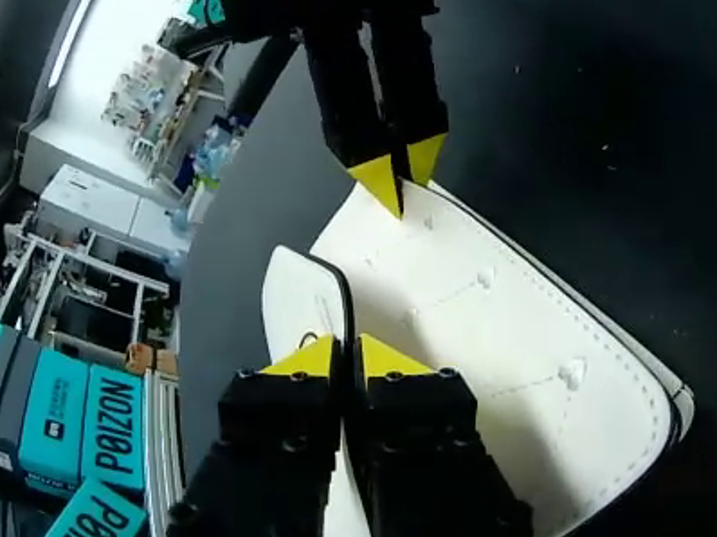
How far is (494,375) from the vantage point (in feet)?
0.41

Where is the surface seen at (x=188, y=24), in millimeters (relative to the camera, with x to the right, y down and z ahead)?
(-2005, -2764, 3439)

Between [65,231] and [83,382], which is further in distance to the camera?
[65,231]

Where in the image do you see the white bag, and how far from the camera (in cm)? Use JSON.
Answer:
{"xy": [501, 345], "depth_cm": 12.3}

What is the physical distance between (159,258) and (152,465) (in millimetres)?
3319

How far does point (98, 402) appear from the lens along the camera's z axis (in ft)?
2.50

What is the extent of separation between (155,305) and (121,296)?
38.6 centimetres

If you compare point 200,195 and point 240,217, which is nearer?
point 240,217

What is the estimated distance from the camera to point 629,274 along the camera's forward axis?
113mm

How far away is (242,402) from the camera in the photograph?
7.9 centimetres

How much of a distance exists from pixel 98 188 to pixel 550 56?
4.88 m

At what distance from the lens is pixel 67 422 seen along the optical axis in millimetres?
658

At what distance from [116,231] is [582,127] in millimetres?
4214

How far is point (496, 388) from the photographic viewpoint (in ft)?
0.40

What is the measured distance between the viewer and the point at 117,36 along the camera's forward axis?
11.389 feet

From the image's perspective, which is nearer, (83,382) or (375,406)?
(375,406)

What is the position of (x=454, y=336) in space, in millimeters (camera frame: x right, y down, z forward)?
(36, 26, 138)

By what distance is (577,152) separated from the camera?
141mm
